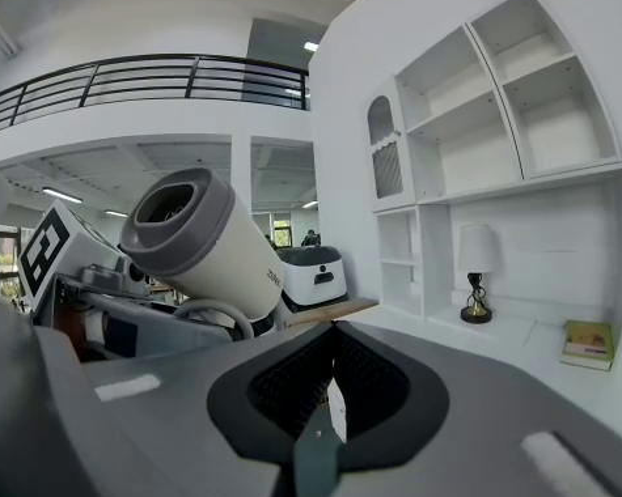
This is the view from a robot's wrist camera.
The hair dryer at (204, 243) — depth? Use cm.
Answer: 9.0 cm
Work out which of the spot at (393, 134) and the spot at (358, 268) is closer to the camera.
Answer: The spot at (393, 134)
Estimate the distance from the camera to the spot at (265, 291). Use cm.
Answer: 14.1 cm
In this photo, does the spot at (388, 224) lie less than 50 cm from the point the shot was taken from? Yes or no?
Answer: No
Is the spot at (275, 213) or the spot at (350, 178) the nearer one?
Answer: The spot at (350, 178)
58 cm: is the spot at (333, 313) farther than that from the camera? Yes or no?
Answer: Yes
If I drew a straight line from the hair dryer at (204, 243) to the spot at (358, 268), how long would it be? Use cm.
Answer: 159.9 cm
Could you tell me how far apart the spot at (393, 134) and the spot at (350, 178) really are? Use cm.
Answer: 84.6 cm
